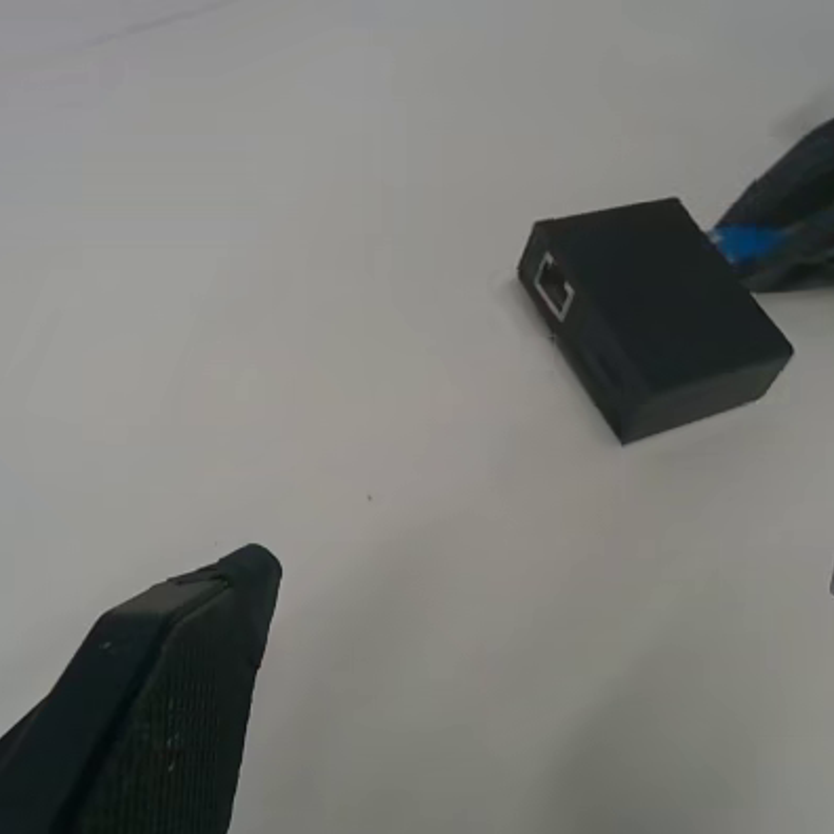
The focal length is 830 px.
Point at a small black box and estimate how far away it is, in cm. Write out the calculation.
Pixel: (670, 346)
Edges: (587, 216), (718, 412)
Apparent size = sqrt((718 - 587)^2 + (412 - 216)^2) = 236 px
Physical size: about 6.0 cm
Depth = focal length * physical size / apparent size = 830 * 6.0 / 236 = 21.1 cm
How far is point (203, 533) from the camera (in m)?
0.16
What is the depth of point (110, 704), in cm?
6.5
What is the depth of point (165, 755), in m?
0.07
